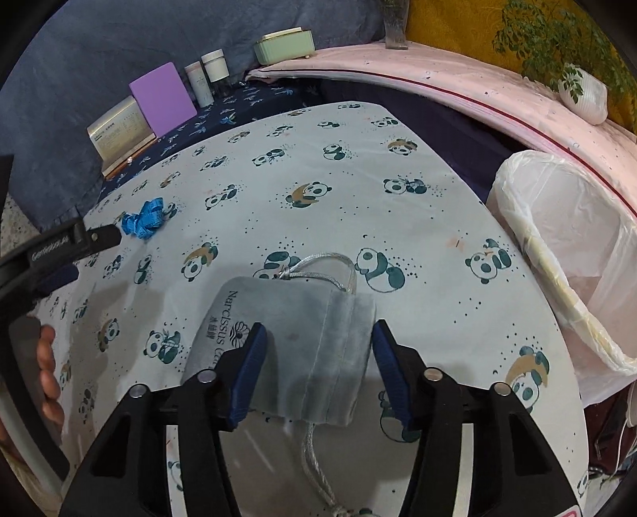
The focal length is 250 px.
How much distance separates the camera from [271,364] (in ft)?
0.370

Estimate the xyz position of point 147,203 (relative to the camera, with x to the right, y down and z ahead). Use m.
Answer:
(-0.185, -0.069, 0.210)

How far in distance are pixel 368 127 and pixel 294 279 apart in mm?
220

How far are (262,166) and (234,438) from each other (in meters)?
0.236

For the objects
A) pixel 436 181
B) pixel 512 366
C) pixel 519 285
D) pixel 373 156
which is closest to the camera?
pixel 512 366

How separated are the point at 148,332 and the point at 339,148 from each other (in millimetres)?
241

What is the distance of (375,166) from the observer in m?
0.203

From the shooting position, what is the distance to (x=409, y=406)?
0.065 meters

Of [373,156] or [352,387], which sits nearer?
[352,387]

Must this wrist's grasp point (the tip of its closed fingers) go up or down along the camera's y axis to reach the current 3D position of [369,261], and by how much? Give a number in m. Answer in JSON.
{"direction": "up", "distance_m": 0.040}

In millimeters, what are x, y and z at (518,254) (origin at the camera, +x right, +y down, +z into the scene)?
(134, -9, 127)

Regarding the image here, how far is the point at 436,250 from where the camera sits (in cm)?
14.1

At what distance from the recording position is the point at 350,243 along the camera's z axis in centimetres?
15.6

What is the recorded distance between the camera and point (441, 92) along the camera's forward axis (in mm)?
266

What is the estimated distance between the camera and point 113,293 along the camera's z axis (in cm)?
17.8

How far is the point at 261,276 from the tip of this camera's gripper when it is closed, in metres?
0.055

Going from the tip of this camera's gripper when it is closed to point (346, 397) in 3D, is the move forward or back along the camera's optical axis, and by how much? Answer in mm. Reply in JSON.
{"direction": "back", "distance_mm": 31}

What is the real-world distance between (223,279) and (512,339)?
0.182 metres

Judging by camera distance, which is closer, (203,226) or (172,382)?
(172,382)

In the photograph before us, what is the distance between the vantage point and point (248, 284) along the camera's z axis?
0.138 m

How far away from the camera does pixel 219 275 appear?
16.2cm

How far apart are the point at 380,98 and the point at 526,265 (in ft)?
1.871

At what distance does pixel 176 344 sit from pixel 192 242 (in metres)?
0.092

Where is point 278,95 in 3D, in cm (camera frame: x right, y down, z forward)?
(-11.6, -47.3, 55.2)

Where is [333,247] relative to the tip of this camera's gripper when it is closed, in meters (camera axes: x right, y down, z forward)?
(0.008, -0.049, 0.027)

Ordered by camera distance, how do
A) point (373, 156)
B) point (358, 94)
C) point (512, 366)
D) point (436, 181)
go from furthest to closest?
point (358, 94)
point (373, 156)
point (436, 181)
point (512, 366)
